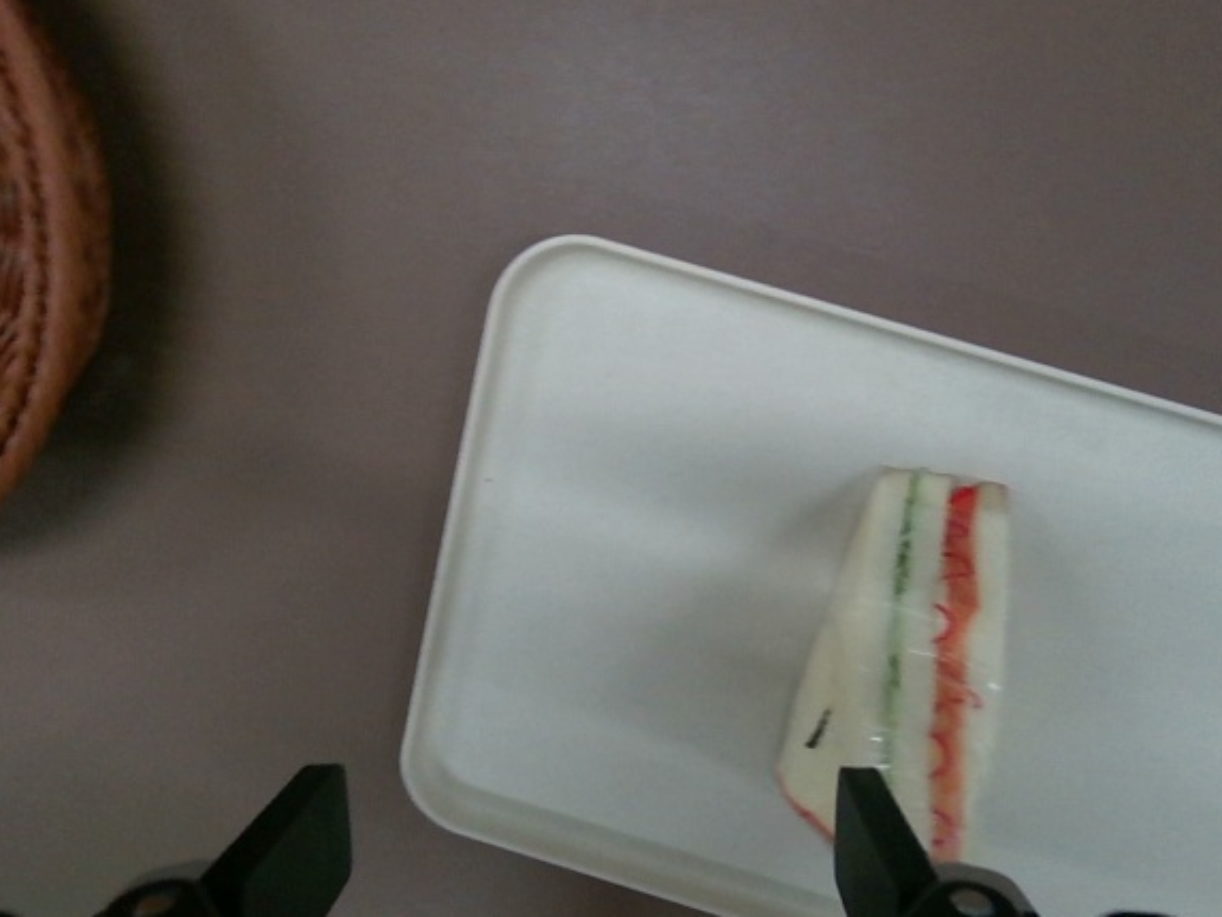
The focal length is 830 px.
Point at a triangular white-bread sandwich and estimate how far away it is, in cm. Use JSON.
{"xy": [898, 687], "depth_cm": 24.5}
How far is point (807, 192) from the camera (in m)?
0.289
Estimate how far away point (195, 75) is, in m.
0.306
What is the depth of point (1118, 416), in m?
0.294
